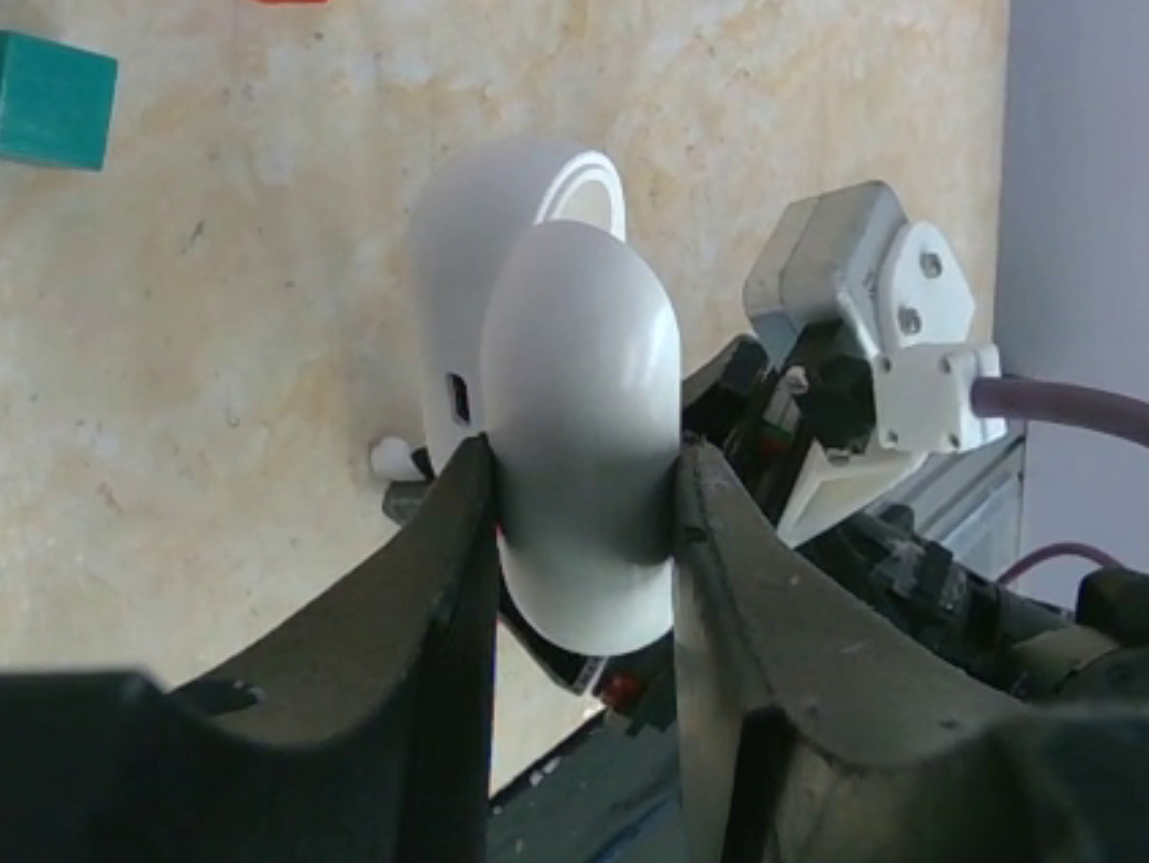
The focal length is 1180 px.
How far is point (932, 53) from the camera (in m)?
0.65
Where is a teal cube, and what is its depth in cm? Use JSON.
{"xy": [31, 88], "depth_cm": 24.1}
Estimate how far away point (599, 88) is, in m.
0.43
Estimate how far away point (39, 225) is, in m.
0.27
